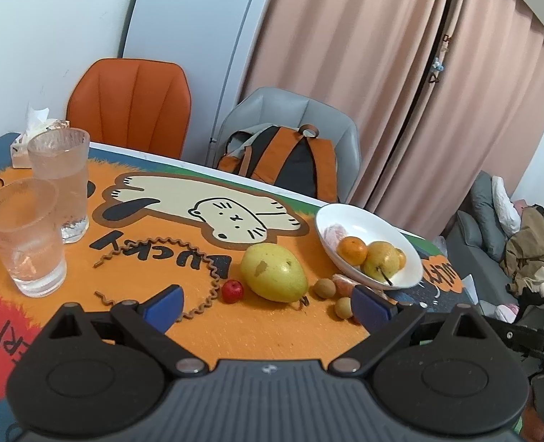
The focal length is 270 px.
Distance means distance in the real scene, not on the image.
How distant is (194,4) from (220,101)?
437 mm

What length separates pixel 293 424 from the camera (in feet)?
0.134

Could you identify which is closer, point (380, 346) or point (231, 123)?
point (380, 346)

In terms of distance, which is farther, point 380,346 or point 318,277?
point 318,277

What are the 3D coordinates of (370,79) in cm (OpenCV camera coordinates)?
(56.3, -80.9, 129.5)

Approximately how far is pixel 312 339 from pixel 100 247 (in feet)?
0.879

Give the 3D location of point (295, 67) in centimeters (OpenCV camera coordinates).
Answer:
(13.3, -84.9, 129.9)

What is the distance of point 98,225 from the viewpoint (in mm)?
299

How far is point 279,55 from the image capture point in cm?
125.6

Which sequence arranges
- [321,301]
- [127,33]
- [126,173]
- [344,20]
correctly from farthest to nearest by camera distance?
[344,20] → [127,33] → [126,173] → [321,301]

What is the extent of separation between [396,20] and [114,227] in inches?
65.31

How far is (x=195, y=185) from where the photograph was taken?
451 mm

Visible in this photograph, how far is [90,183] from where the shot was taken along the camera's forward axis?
35.9cm

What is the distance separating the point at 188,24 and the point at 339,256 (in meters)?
1.000

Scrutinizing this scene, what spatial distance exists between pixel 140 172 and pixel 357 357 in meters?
0.466

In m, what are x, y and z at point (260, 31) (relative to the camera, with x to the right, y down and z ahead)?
(-0.057, -1.009, 1.157)

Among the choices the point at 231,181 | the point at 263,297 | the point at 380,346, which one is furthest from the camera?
the point at 231,181

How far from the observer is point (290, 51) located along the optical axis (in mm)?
1247

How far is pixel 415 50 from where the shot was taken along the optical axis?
1.130m

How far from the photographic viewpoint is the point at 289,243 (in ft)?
1.311

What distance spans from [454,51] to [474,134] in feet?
2.009

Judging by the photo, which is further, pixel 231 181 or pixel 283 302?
pixel 231 181

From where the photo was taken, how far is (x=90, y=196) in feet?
1.101
